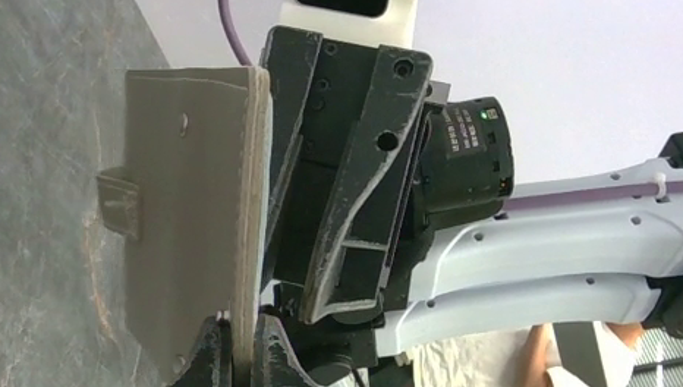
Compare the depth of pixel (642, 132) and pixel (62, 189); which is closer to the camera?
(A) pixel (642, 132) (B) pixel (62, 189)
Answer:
B
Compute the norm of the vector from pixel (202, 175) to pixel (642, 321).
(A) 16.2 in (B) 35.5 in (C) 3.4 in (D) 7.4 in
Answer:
A
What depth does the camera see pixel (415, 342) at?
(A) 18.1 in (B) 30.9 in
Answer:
A
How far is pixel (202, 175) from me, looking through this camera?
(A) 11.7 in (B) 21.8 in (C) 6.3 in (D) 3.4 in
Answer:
C
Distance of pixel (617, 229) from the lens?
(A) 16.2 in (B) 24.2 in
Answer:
A
